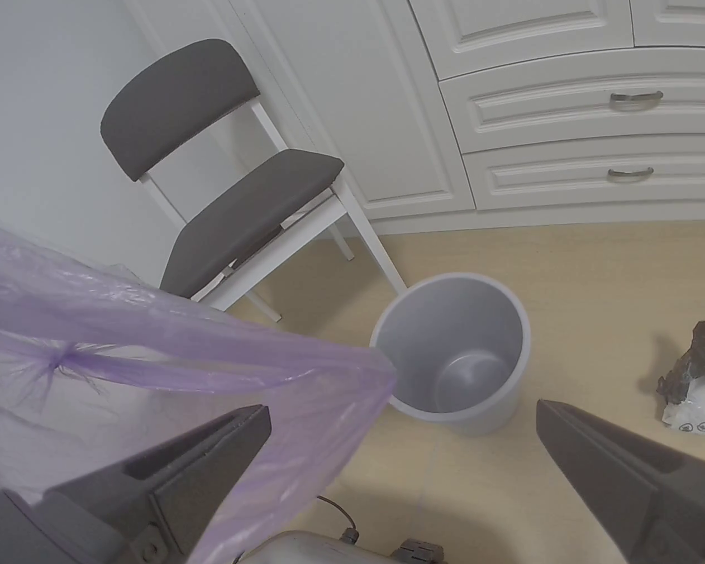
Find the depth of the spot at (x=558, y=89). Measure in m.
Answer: Around 0.400 m
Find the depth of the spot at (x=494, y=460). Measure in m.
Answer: Around 0.427 m
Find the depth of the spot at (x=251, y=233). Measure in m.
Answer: Around 0.433 m
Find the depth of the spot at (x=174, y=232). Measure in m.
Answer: Around 1.051 m
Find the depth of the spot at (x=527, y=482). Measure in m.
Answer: Around 0.376 m
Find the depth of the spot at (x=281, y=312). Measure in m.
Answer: Around 1.008 m
